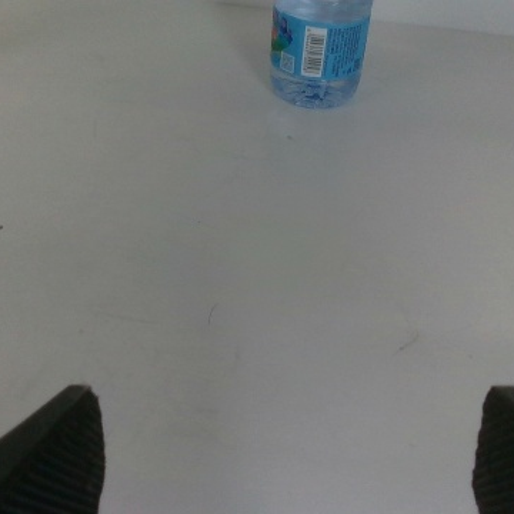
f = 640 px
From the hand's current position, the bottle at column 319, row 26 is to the right.
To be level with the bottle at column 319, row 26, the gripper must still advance 35.6 cm.
